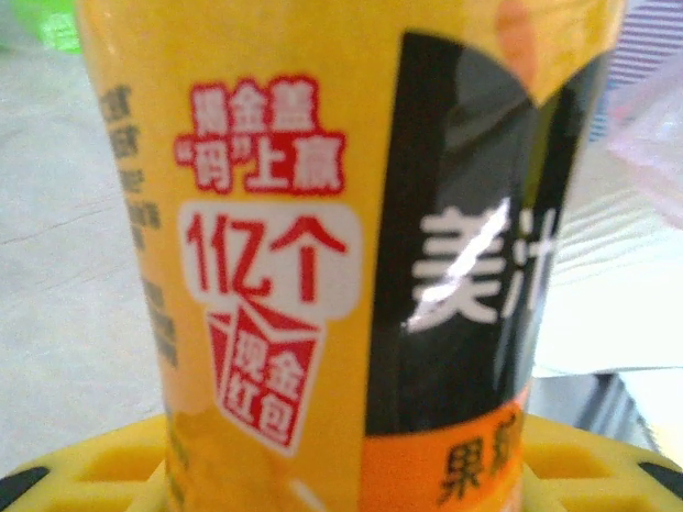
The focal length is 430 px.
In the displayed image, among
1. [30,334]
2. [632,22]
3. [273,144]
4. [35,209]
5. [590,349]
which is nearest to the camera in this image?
[273,144]

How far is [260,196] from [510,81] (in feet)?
0.09

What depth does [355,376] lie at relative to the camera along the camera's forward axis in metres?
0.05

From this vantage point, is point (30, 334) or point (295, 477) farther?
point (30, 334)

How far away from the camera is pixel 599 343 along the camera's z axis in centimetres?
39.2

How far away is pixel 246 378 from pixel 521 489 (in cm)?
4.0

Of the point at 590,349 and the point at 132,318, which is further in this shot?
the point at 590,349

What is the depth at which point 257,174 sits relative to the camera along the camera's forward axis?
0.04 meters

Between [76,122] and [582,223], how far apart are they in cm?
40.0

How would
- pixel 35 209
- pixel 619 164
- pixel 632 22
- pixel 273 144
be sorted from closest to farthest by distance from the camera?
pixel 273 144
pixel 35 209
pixel 619 164
pixel 632 22

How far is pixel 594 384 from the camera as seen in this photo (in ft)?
1.93

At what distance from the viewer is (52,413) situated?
0.22 m

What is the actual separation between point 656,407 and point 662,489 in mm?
724

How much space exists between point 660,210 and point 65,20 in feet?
1.39

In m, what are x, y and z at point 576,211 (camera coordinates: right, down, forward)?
(0.209, -0.040, 0.384)

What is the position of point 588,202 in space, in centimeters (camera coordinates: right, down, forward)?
(21.6, -4.7, 37.6)

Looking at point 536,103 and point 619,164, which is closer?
point 536,103

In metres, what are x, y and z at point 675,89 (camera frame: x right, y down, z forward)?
(0.234, -0.117, 0.302)

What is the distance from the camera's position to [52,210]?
249 millimetres

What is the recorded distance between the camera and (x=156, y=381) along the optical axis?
0.25 metres

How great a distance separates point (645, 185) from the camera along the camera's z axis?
33.0cm

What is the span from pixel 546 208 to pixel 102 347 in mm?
255

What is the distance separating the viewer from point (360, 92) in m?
0.04
